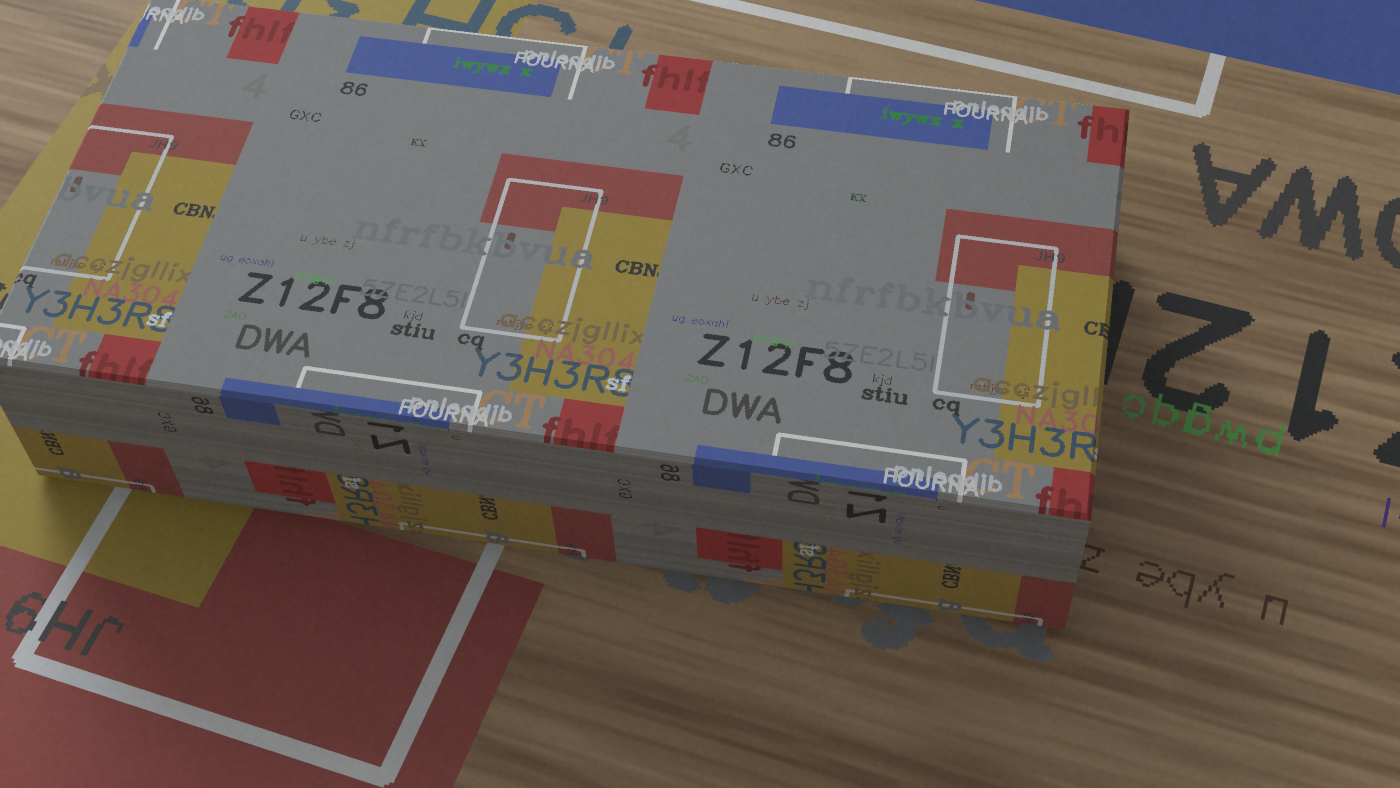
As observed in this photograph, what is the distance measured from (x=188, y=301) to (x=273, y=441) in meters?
0.03

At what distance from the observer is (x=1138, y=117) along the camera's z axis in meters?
0.40

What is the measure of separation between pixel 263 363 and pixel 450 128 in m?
0.06

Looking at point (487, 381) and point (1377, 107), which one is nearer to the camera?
point (487, 381)

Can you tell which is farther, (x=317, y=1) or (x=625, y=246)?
(x=317, y=1)

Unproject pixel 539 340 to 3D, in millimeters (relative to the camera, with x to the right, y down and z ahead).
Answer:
(-26, -9, 327)

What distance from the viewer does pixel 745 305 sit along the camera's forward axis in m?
0.33

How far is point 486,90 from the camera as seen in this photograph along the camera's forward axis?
0.36 meters

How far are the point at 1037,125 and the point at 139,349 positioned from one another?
154 millimetres

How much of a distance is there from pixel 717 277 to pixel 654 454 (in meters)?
0.04

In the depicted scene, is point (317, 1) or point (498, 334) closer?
point (498, 334)

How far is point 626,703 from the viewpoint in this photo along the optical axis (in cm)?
32.9

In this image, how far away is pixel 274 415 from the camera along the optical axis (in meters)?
0.33

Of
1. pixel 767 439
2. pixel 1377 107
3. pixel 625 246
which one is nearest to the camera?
pixel 767 439

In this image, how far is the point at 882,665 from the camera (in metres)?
0.33

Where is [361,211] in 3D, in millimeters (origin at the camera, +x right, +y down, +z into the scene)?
(-57, -31, 343)

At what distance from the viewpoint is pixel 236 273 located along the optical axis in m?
0.34

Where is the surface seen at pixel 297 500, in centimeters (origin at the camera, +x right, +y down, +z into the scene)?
(-6.8, 1.8, 34.6)

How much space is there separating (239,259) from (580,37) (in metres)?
0.10

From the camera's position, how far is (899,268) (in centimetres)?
33.3

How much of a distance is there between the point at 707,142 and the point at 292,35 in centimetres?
8.0

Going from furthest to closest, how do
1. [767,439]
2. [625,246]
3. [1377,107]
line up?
1. [1377,107]
2. [625,246]
3. [767,439]

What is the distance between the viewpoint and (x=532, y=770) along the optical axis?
323 millimetres
